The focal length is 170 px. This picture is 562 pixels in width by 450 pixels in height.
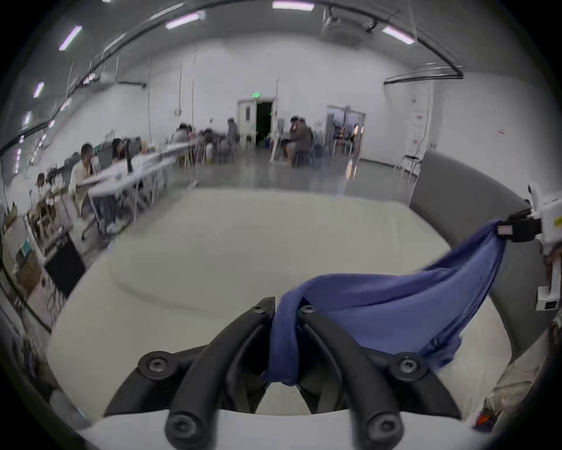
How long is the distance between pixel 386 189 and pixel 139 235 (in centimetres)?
425.7

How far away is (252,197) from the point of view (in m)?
1.07

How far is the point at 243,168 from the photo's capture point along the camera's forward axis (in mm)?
3734

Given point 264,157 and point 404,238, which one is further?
point 264,157

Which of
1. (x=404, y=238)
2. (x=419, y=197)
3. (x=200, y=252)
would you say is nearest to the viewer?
(x=200, y=252)

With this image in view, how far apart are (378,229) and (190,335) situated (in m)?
0.95

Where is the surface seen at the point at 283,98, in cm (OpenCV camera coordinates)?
(6.9, -488.9, 520.2)

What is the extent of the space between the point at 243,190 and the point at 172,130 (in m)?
7.37

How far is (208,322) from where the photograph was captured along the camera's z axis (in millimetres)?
379

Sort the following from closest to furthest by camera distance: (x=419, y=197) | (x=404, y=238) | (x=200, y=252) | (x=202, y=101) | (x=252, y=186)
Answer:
1. (x=200, y=252)
2. (x=404, y=238)
3. (x=419, y=197)
4. (x=252, y=186)
5. (x=202, y=101)

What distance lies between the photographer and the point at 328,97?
16.747 feet

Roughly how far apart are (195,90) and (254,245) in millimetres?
7723

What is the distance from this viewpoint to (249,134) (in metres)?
5.89

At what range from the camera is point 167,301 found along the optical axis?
1.332 ft

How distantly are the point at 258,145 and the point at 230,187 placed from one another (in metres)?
4.65

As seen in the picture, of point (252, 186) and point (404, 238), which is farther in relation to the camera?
point (252, 186)

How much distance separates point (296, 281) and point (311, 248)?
18.5 centimetres

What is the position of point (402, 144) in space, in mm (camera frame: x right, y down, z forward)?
(5602, -3749, 5825)

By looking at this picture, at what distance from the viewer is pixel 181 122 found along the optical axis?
17.637ft

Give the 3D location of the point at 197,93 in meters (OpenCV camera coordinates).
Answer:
(-3.404, -5.384, 4.807)

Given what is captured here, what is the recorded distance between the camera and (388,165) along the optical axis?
6457 millimetres

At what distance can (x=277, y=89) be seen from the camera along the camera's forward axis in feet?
16.37

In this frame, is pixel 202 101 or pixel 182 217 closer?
pixel 182 217
